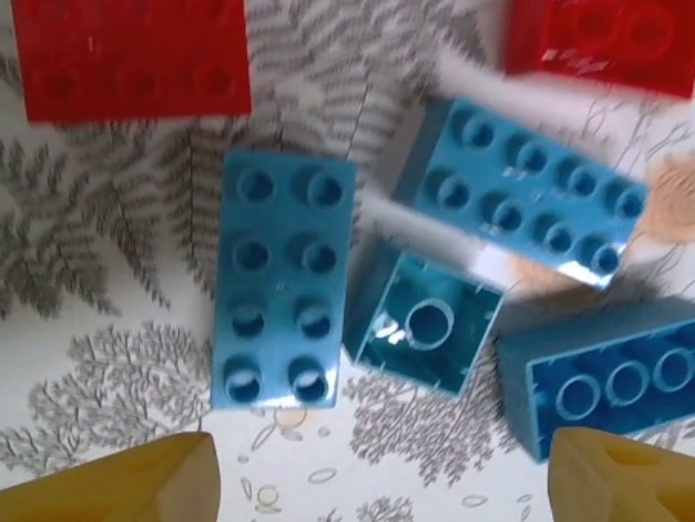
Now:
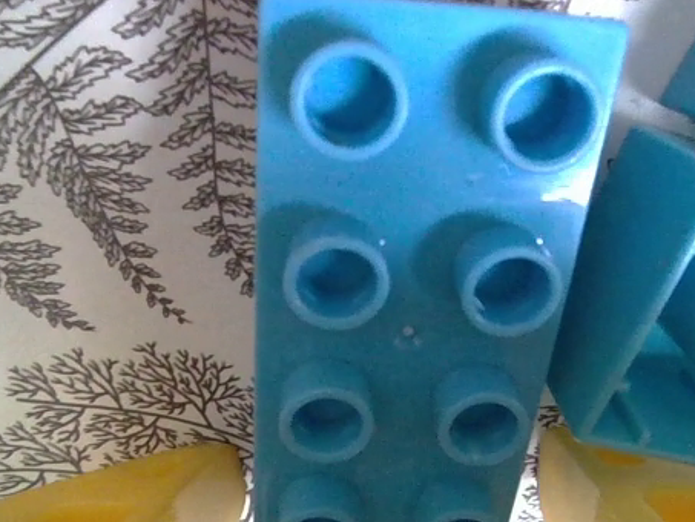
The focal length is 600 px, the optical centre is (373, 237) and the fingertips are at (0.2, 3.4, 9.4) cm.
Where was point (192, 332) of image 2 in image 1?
[173, 314]
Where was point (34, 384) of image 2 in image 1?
[83, 349]
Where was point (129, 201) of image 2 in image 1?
[148, 244]
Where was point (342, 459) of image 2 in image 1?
[257, 341]
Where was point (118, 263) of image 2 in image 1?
[139, 277]
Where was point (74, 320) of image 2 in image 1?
[111, 309]
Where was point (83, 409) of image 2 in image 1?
[108, 364]
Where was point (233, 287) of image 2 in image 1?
[197, 288]
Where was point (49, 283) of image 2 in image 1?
[101, 288]
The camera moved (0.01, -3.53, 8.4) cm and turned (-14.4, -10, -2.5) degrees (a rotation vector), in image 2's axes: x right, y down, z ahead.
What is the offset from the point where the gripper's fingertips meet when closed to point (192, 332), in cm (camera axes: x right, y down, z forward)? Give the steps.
Same point in image 1: (173, 314)
Lens distortion: small
Without the rotation = (173, 314) rotated by (14.4, 10, 2.5) degrees = (285, 156)
Parallax in y = 156 - 332 = -176 px
Pixels from centre = 156 - 237 = -81 px
Depth = (focal length * move down - pixels from centre * move ahead) / parallax = (600 * (-3.53) - (-81) * 8.4) / (-176) = (-2118 - (-680.4)) / (-176) = -1437.6 / (-176) = 8.2 cm
Right of the camera = (x - centre x) * depth / focal length = (192 - 373) * 8.2 / 600 = -2.5 cm
Down from the camera = (y - centre y) * depth / focal length = (332 - 237) * 8.2 / 600 = 1.3 cm
Offset = (right, down, depth) - fingertips = (-2.5, 1.3, 8.2) - (0.2, 3.4, 9.4) = (-2.7, -2.1, -1.2) cm
Would closing now pinch that exact spot? no
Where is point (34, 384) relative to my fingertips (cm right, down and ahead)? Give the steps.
Same point in image 1: (83, 349)
Lens distortion: small
Without the rotation = (83, 349) rotated by (14.4, 10, 2.5) degrees = (205, 185)
Parallax in y = 185 - 384 = -199 px
Pixels from centre = 185 - 237 = -52 px
Depth = (focal length * move down - pixels from centre * move ahead) / parallax = (600 * (-3.53) - (-52) * 8.4) / (-199) = (-2118 - (-436.8)) / (-199) = -1681.2 / (-199) = 8.4 cm
Right of the camera = (x - centre x) * depth / focal length = (34 - 373) * 8.4 / 600 = -4.7 cm
Down from the camera = (y - centre y) * depth / focal length = (384 - 237) * 8.4 / 600 = 2.1 cm
Offset = (right, down, depth) - fingertips = (-4.7, 2.1, 8.4) - (0.2, 3.4, 9.4) = (-4.9, -1.3, -1.0) cm
Would closing now pinch that exact spot? maybe
